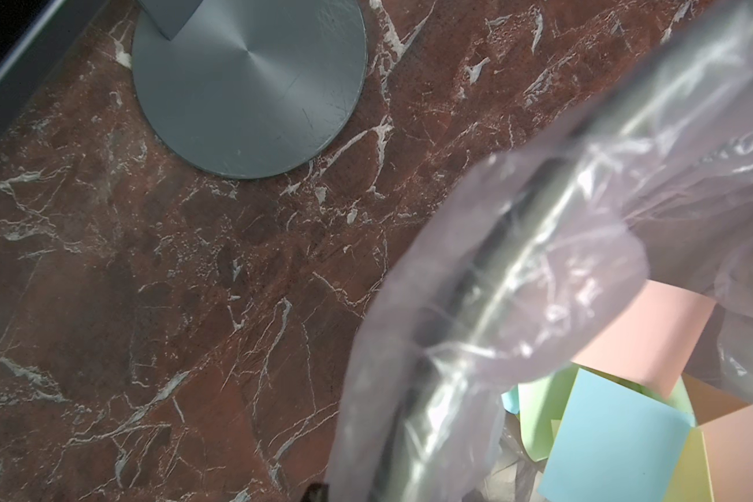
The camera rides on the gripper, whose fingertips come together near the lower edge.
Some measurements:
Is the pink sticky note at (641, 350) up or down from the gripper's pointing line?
Down.

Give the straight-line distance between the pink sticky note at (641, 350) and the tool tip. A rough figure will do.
178mm.

